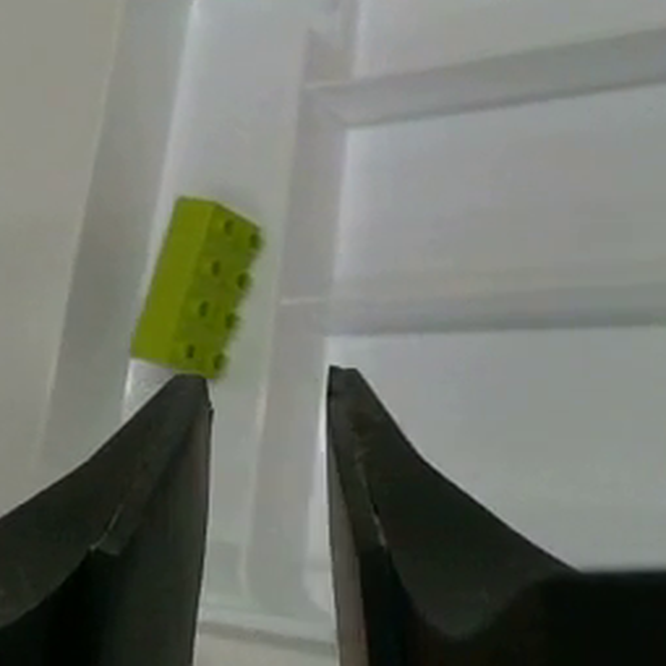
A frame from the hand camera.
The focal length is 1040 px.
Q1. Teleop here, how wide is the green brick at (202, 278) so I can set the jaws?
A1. 1.4 in

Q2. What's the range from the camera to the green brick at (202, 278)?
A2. 14.9 in

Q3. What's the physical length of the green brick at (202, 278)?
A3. 2.4 in

